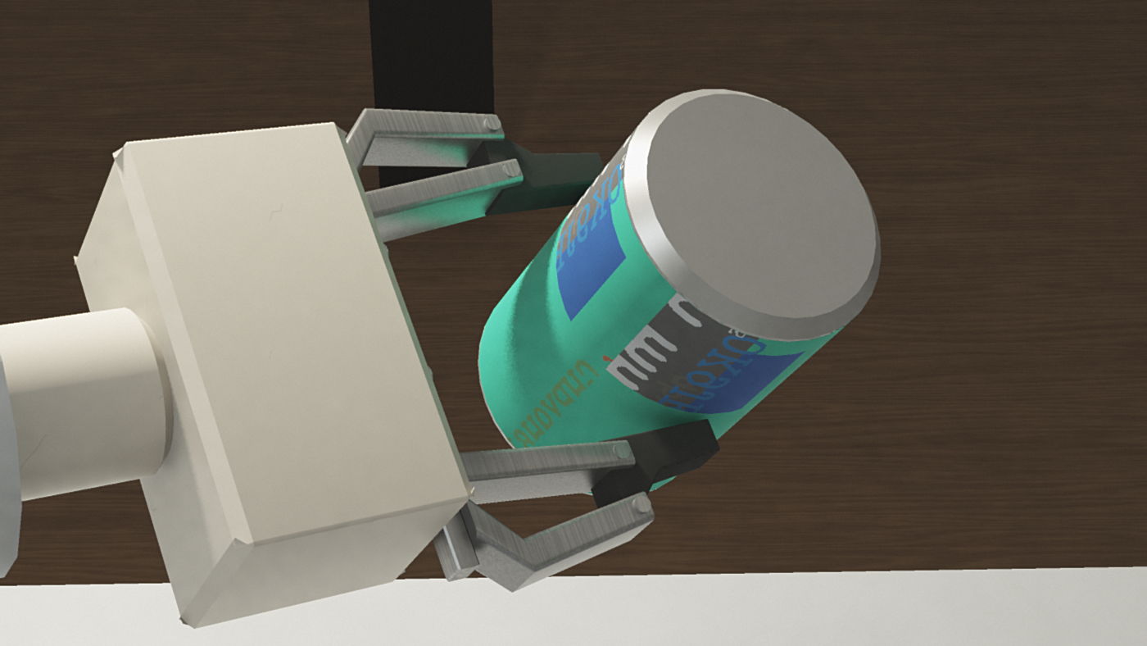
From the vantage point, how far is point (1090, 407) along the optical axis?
6.460ft

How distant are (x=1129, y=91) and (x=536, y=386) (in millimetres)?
2228

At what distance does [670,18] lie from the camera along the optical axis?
108.68 inches

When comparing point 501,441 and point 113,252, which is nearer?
point 113,252

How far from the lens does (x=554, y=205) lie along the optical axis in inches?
20.57

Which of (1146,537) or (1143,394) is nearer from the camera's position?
(1146,537)

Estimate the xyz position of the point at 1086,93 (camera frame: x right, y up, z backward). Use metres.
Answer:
(0.707, 0.315, -2.567)

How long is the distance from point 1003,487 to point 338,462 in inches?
59.87

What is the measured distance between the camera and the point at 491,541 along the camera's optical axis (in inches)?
17.72

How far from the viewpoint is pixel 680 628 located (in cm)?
67.5

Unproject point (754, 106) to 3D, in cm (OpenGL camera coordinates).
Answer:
(4.7, 5.6, -48.8)

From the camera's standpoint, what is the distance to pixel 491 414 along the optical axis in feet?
1.76

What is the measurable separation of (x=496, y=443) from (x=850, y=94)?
35.71 inches

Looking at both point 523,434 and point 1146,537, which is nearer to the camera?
point 523,434

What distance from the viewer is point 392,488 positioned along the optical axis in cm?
42.3

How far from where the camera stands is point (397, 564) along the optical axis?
460mm

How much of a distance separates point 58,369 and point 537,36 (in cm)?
233.5
